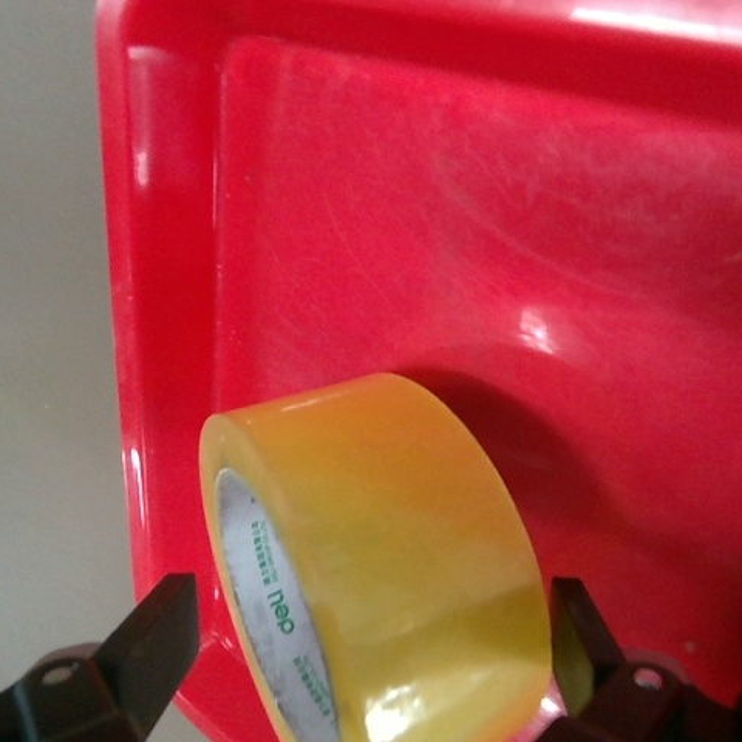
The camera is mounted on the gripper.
Euclidean distance, fingertips → the tape?
a. 4.9 cm
b. 2.7 cm
a
